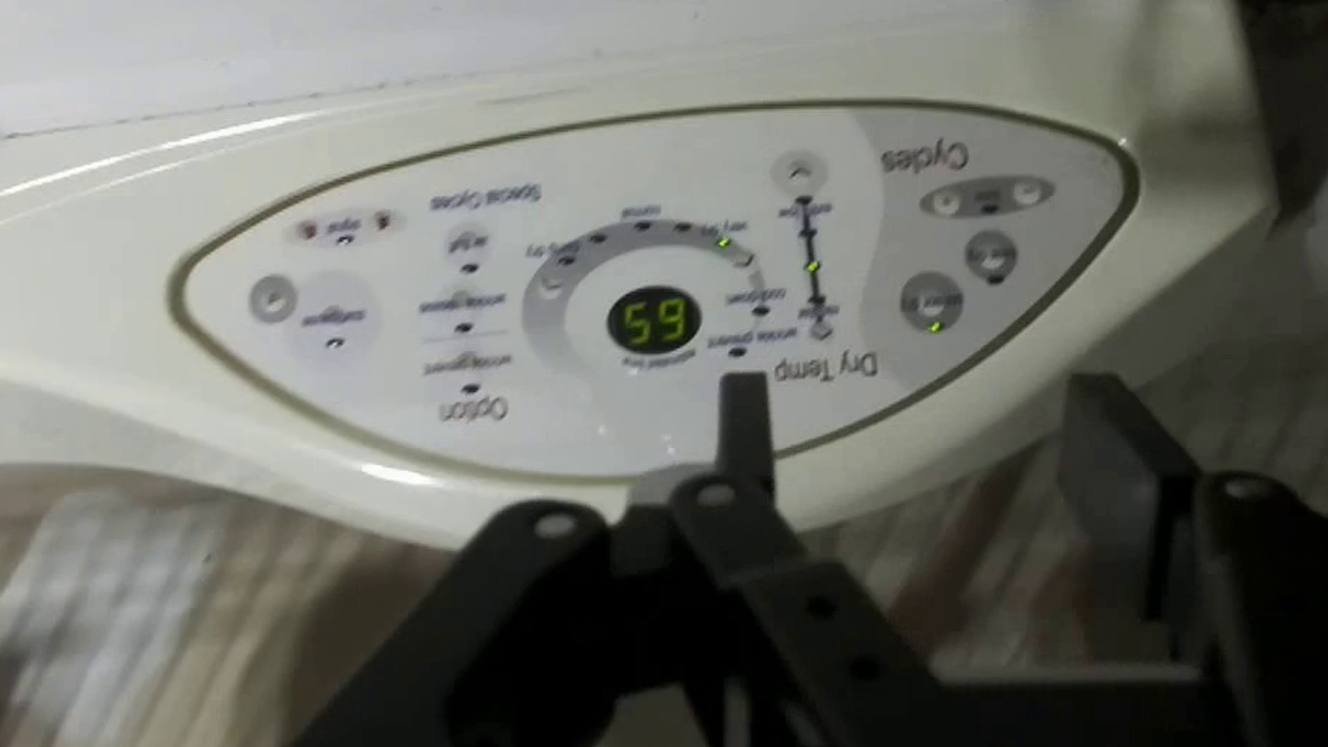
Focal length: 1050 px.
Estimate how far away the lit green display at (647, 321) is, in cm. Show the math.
Actual size ≈ 3.5 cm
Endpoints: (606, 321), (700, 321)
Size in the image = 700 - 606 = 94 px
Distance = focal length · actual size / size in the image = 1050 · 3.5 / 94 = 39.1 cm
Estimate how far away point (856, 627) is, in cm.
9.3
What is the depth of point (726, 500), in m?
0.122
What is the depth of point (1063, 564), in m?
0.756
